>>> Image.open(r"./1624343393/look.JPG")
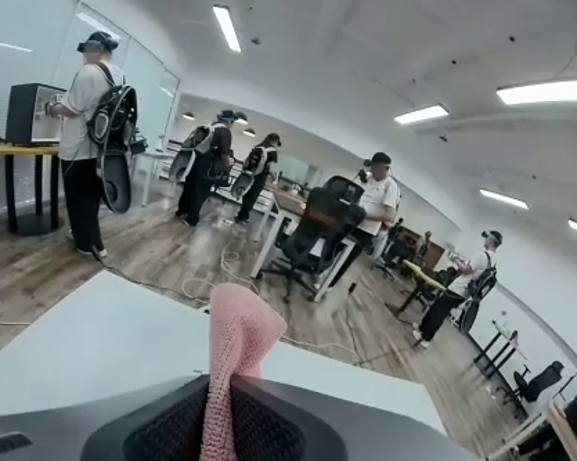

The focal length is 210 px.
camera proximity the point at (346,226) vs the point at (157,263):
the point at (157,263)
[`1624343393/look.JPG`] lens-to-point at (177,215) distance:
2.70 m
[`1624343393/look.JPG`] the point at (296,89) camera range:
4.23 m
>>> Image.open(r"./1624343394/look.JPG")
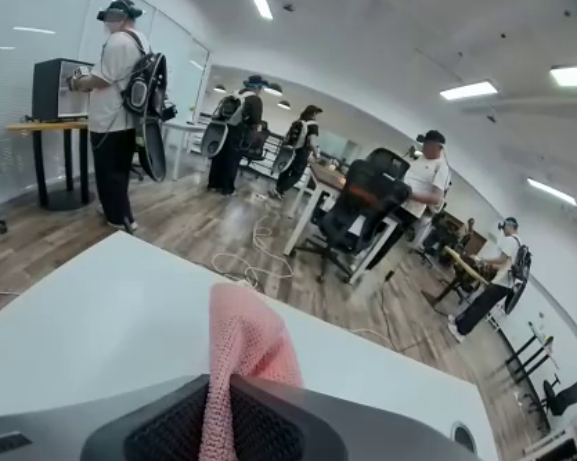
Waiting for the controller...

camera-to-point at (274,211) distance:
3.05 m
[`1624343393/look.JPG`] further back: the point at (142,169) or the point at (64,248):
the point at (142,169)
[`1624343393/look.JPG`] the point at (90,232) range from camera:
1.08 m
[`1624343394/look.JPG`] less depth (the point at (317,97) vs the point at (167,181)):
the point at (167,181)
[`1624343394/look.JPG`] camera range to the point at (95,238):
1.07 m
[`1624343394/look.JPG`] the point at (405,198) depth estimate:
1.67 m
